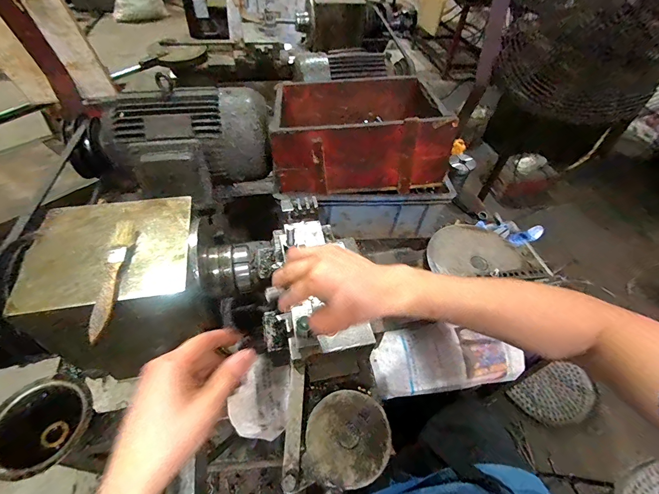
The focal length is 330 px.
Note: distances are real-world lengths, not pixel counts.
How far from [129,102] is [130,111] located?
1.7cm

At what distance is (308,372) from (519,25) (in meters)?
2.722

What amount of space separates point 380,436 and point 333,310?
0.638ft

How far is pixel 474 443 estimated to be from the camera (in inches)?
21.64

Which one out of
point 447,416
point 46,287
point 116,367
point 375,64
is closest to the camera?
point 46,287

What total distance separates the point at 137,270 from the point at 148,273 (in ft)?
0.040

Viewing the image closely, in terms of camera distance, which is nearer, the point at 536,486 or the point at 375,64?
the point at 536,486

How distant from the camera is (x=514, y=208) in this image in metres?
2.134

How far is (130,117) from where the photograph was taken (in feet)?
1.939

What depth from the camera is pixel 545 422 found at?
1221 millimetres

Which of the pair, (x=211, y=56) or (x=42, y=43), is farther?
(x=211, y=56)

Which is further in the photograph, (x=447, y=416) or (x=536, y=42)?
(x=536, y=42)

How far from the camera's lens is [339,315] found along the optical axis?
30.8cm

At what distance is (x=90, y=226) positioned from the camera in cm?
40.3

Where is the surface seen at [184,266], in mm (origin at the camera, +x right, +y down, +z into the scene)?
(-165, 22, 376)

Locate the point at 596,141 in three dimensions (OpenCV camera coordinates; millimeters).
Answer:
(1806, -717, 2232)

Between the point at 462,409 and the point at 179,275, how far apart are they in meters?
0.532

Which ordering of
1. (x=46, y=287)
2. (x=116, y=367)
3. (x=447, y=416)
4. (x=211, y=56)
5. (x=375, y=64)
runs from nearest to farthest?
(x=46, y=287), (x=116, y=367), (x=447, y=416), (x=375, y=64), (x=211, y=56)

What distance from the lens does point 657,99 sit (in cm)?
192.9

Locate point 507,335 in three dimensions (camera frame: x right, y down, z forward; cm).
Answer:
(17.5, 8.7, 32.5)

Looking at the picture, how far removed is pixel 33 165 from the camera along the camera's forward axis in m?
1.892

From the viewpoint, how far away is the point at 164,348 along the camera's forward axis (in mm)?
451

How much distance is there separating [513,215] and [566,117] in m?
0.693
